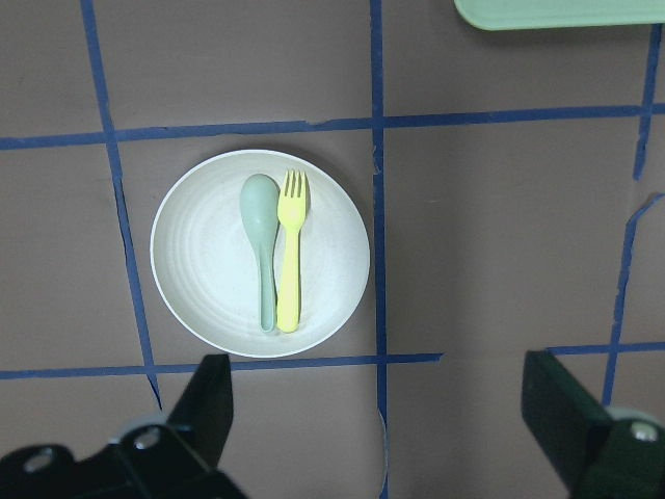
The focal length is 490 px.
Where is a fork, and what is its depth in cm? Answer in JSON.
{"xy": [292, 207], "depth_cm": 43.4}
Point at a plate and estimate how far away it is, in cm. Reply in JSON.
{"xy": [202, 255], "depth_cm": 46.6}
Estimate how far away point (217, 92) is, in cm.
42.5
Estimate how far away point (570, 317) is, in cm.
49.0
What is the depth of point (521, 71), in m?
0.423
